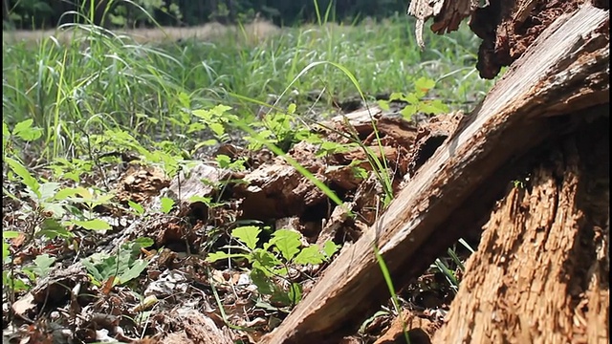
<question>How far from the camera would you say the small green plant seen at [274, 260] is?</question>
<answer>130.7 cm.</answer>
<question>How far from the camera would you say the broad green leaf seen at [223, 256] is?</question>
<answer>127.0 cm.</answer>
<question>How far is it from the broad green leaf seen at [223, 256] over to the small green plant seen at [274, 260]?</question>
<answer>8.0 cm.</answer>
